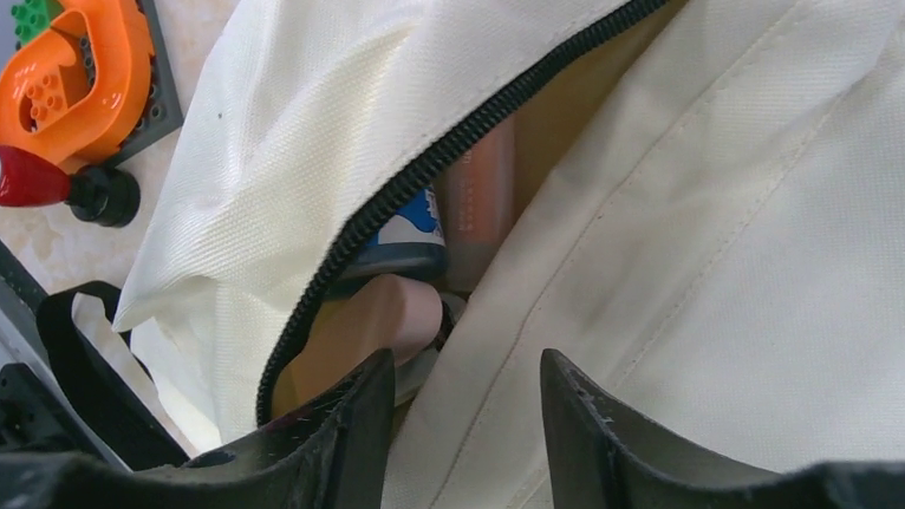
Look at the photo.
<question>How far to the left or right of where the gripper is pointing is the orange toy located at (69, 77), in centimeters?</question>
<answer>Left: 27.7 cm</answer>
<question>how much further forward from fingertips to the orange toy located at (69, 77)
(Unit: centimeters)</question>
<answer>25.3 cm</answer>
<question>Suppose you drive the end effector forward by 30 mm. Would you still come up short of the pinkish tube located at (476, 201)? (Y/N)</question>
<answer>Y</answer>
